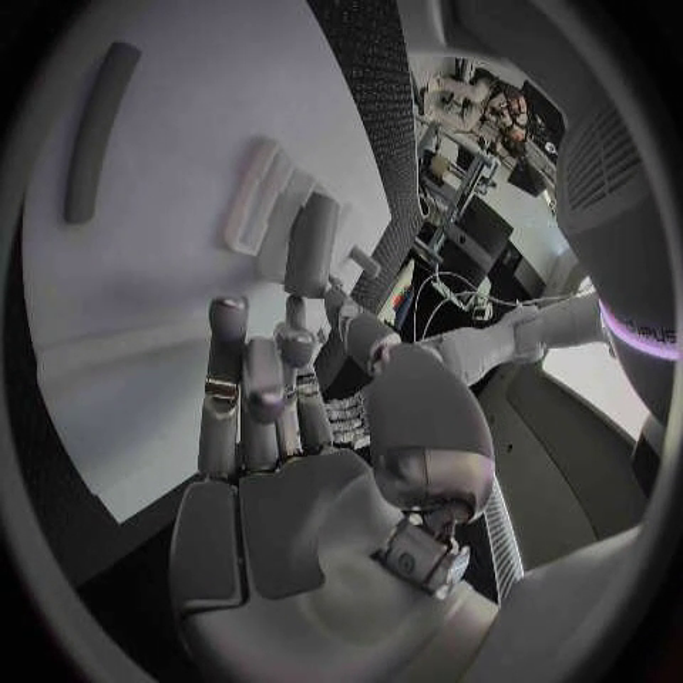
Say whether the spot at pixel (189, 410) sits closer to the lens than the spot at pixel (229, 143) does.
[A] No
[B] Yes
A
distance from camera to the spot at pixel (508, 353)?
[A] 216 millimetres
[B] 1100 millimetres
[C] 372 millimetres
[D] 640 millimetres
C
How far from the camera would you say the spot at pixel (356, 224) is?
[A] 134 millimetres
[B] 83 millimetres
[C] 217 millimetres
C
